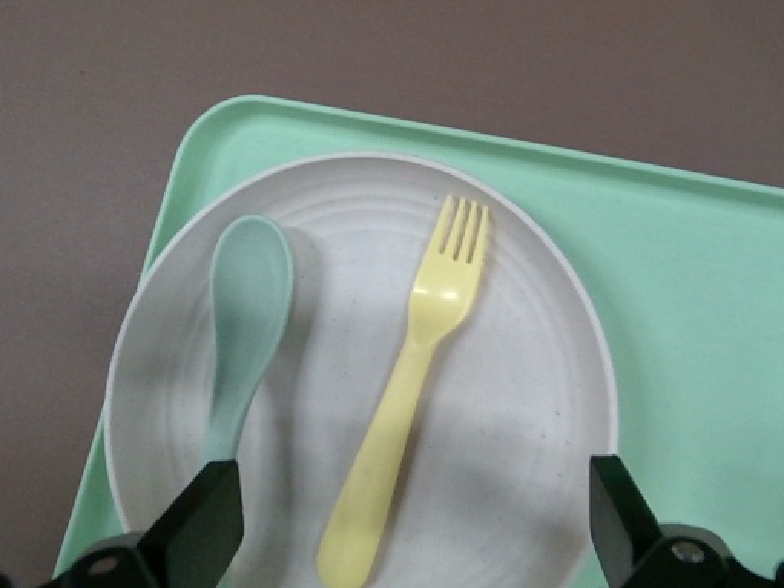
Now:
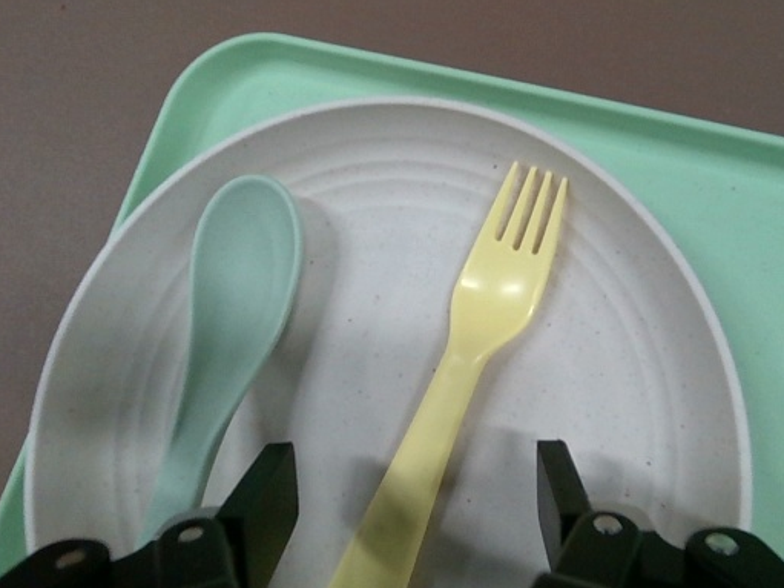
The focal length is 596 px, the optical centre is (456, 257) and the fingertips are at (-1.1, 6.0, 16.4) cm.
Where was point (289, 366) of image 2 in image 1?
[291, 356]
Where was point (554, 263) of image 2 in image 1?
[484, 268]
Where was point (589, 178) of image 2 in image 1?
[504, 209]
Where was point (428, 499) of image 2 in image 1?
[400, 448]
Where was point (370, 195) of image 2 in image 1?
[343, 222]
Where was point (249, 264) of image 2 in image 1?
[254, 285]
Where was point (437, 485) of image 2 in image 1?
[405, 438]
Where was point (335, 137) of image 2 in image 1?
[313, 182]
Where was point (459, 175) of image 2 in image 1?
[409, 205]
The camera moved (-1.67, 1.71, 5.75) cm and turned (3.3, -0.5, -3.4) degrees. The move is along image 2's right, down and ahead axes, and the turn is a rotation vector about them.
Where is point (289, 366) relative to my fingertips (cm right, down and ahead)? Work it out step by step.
Match in image 1: (291, 356)
Lens distortion: small, but the shift is too small to rely on once the turn is undone
Depth ≈ 18.6 cm
Right of the camera = (x - centre x) × depth / focal length = (289 - 456) × 18.6 / 596 = -5.2 cm
Down from the camera = (y - centre y) × depth / focal length = (366 - 257) × 18.6 / 596 = 3.4 cm
From the fingertips = (right, down, depth) - fingertips = (-5.2, 3.4, 18.6) - (-1.1, 6.0, 16.4) = (-4.1, -2.6, 2.2) cm
Between the fingers? no
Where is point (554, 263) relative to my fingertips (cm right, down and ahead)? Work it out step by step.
Match in image 1: (484, 268)
Lens distortion: small
Without the rotation = (484, 268) rotated by (-3.3, 0.5, 3.4) degrees = (488, 304)
Parallax in x = 488 - 554 = -66 px
Pixels from centre = 488 - 456 = 32 px
Depth = (focal length × move right - pixels from centre × move ahead) / parallax = (596 × (-1.67) - 32 × 5.75) / (-66) = (-995.32 - 184) / (-66) = -1179.32 / (-66) = 17.9 cm
Right of the camera = (x - centre x) × depth / focal length = (554 - 456) × 17.9 / 596 = 2.9 cm
Down from the camera = (y - centre y) × depth / focal length = (263 - 257) × 17.9 / 596 = 0.2 cm
From the fingertips = (right, down, depth) - fingertips = (2.9, 0.2, 17.9) - (-1.1, 6.0, 16.4) = (4.0, -5.8, 1.5) cm
Between the fingers? no
